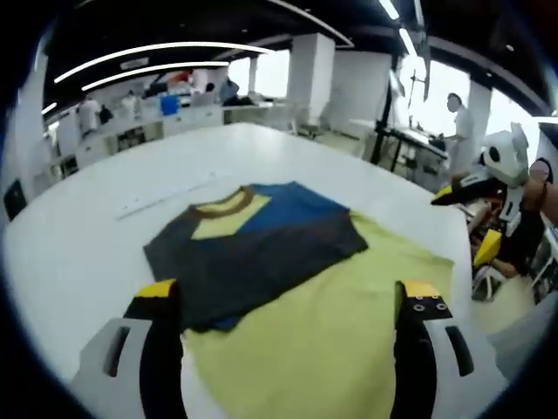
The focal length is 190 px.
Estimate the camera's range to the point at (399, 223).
Roughly 32.2 cm from the viewpoint.
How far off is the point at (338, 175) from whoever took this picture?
Approximately 48.3 cm.
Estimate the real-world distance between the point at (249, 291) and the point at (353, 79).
Approximately 514.1 cm.
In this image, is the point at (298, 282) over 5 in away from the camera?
Yes
